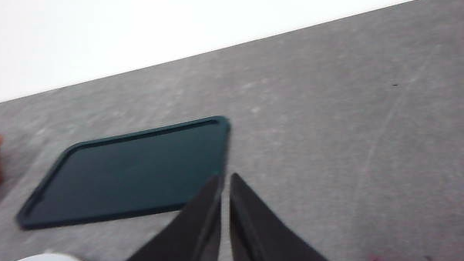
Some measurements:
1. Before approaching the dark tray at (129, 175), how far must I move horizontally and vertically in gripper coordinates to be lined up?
122 mm to the left, then 179 mm down
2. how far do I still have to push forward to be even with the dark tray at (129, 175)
282 mm
